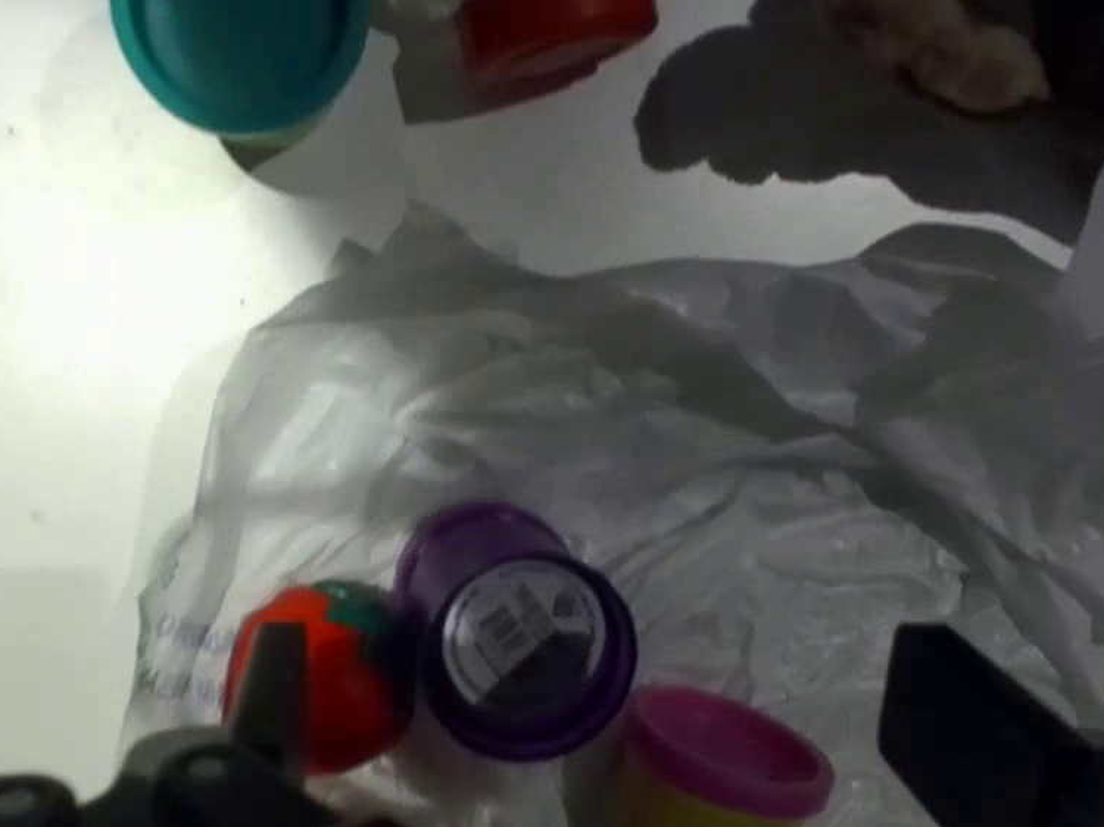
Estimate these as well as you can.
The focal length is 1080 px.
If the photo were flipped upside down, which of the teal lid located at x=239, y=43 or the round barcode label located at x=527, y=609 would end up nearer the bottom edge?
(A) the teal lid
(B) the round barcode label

A

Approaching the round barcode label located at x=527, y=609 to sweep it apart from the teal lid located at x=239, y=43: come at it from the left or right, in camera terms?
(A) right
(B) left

B

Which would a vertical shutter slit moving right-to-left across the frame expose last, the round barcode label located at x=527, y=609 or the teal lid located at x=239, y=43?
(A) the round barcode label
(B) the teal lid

B

